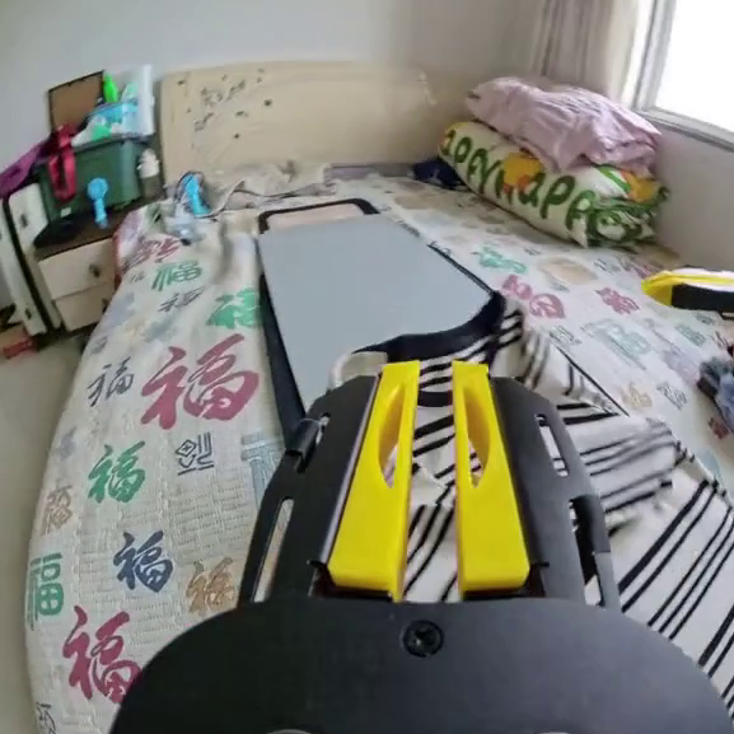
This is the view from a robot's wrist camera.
Between the surface at 639,140 and the surface at 305,135, the more distant from the lens is the surface at 305,135.
Relative to the camera, the surface at 513,256 sits at a depth of 107.0 centimeters.
In camera coordinates, the surface at 242,378 has a depth of 65.0 centimeters.
Measured in 3D, the distance from the surface at 234,337 to the surface at 639,140 is 170.8 centimeters.
From the viewpoint of this photo, the surface at 439,185 is 173.7 centimeters away.
